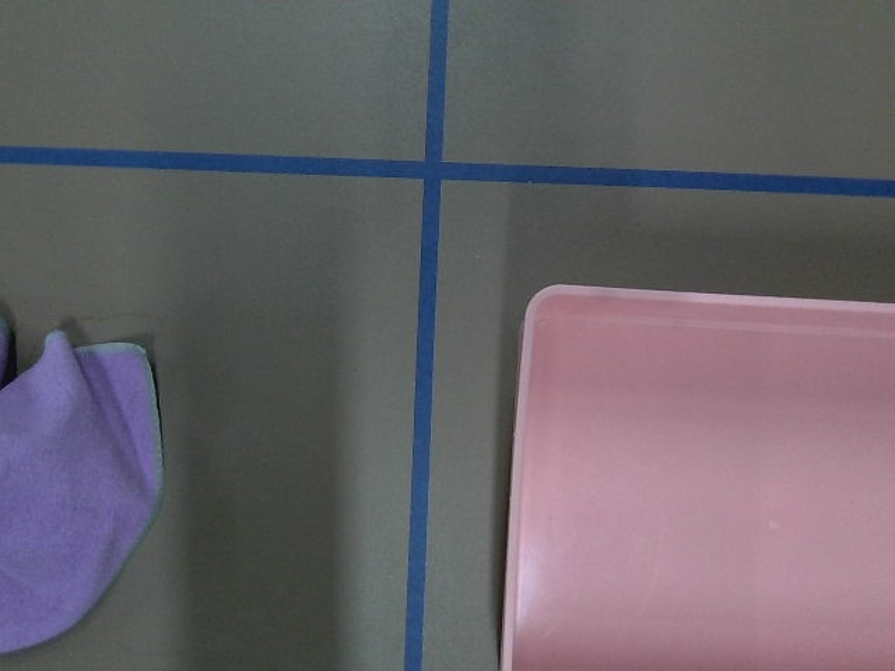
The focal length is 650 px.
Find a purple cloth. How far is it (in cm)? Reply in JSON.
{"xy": [79, 415], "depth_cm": 33.8}
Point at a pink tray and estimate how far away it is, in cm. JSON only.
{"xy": [704, 502], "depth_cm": 37.2}
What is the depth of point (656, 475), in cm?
37.2
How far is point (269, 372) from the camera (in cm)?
37.3
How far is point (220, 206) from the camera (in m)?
0.372
